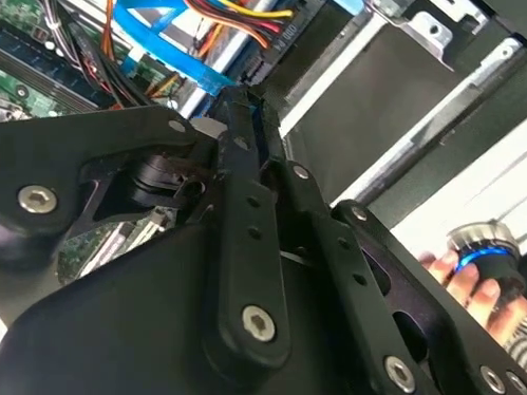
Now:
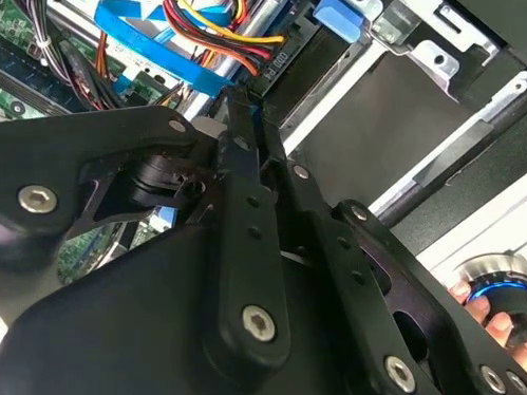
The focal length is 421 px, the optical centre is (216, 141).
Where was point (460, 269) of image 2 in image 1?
[448, 239]
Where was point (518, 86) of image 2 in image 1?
[504, 52]
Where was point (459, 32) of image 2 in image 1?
[453, 3]
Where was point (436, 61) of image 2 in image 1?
[431, 31]
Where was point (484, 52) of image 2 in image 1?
[474, 21]
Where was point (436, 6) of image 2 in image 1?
out of view
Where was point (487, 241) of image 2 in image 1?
[473, 211]
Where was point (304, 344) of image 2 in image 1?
on the gripper
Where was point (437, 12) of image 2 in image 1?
out of view
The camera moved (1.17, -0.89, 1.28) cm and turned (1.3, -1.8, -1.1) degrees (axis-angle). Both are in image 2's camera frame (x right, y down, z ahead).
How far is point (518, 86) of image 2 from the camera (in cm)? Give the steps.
Match in image 1: (504, 52)
Lens distortion: small
Without the rotation = (504, 52) rotated by (-1.3, 1.8, 1.1) degrees = (524, 66)
Disparity in y = 66 − 86 = -20 px
Pixels from centre = 66 − 141 = -75 px
Depth = (focal length × move down − pixels from centre × move ahead) ÷ disparity = (421 × (-0.89) − (-75) × 1.28) ÷ (-20) = (-374.69 − (-96)) ÷ (-20) = -278.69 ÷ (-20) = 13.9 cm
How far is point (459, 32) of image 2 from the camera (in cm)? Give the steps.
Match in image 1: (453, 3)
Lens distortion: small
Without the rotation = (453, 3) rotated by (-1.3, 1.8, 1.1) degrees = (472, 16)
Disparity in y = 16 − 32 = -16 px
Pixels from centre = 16 − 141 = -125 px
Depth = (focal length × move down − pixels from centre × move ahead) ÷ disparity = (421 × (-0.89) − (-125) × 1.28) ÷ (-16) = (-374.69 − (-160)) ÷ (-16) = -214.69 ÷ (-16) = 13.4 cm
